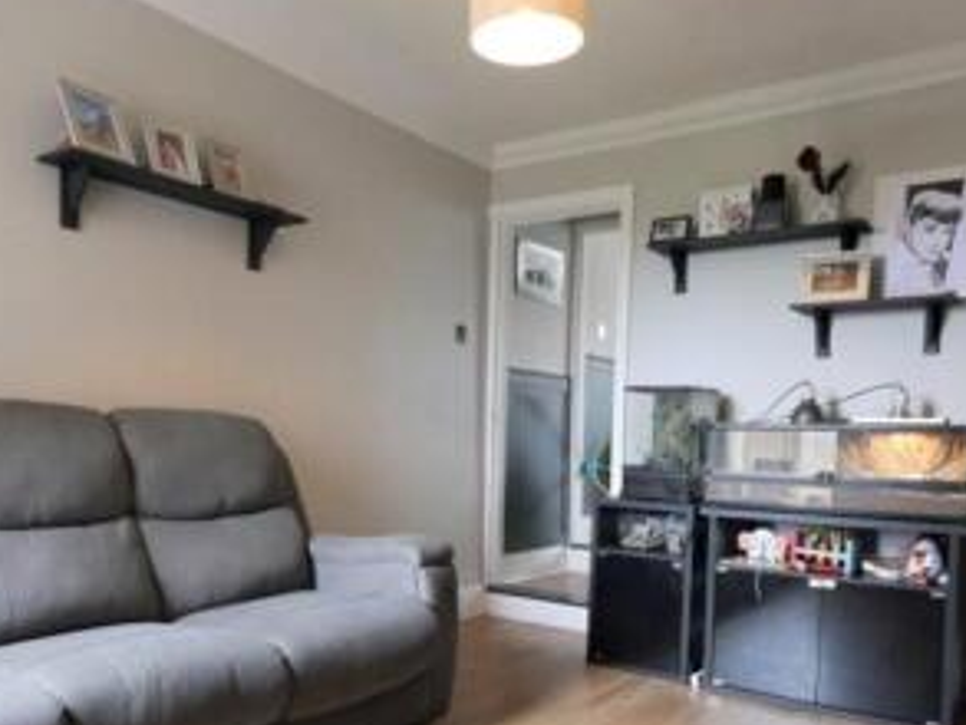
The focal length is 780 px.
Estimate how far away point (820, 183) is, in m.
3.063
